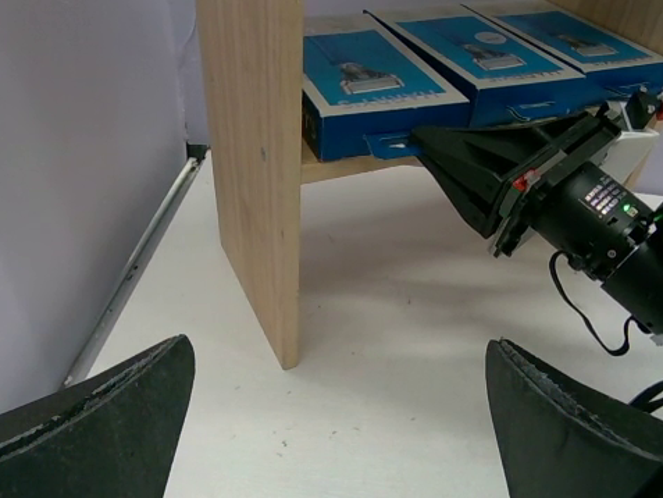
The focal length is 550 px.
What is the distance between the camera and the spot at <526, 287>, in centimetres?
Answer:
60.6 centimetres
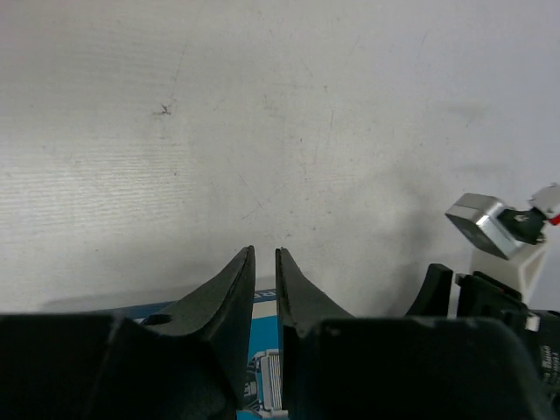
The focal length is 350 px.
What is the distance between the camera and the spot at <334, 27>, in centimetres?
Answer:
30.1 centimetres
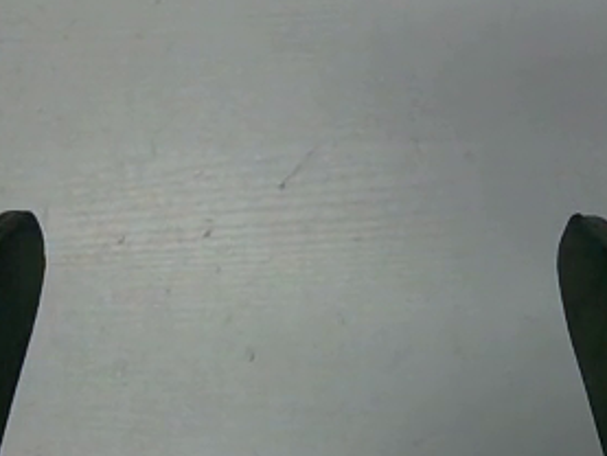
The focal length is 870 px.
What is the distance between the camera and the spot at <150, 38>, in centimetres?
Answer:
36.8 centimetres
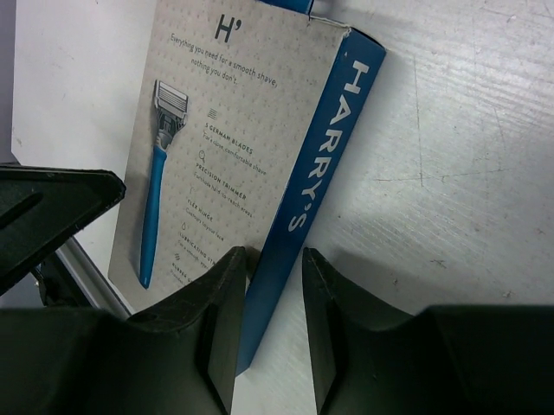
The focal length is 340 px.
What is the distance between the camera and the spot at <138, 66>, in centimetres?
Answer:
24.1 centimetres
